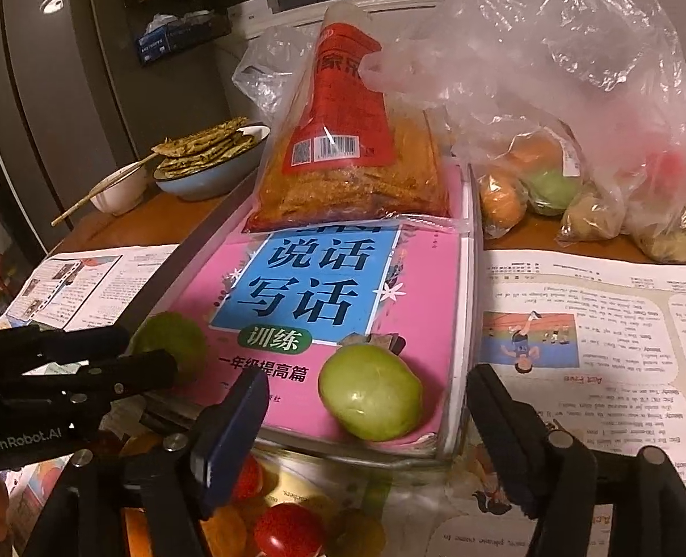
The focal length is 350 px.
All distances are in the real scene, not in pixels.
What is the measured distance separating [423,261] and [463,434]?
14.2 cm

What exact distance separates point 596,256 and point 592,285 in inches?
1.41

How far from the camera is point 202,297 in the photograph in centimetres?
25.7

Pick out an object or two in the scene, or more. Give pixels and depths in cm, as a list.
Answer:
- book (316, 291): 23.4 cm

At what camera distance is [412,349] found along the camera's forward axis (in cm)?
18.3

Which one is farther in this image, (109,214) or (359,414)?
(109,214)

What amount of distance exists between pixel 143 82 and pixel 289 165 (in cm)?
92.7

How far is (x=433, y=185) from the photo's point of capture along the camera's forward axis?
267mm

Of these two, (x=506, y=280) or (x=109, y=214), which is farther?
(x=109, y=214)

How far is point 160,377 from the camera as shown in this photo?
0.152 meters

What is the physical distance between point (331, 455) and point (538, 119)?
25.3cm

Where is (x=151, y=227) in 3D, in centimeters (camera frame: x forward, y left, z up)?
(41.4, 25.8, 6.8)

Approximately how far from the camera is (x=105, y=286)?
12.82 inches

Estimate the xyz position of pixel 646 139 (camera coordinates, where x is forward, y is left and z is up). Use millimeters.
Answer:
(148, -195, 92)

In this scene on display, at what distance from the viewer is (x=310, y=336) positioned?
20.5 centimetres

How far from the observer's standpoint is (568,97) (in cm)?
17.3

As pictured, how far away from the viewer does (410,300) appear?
212 millimetres

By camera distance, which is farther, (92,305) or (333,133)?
(92,305)
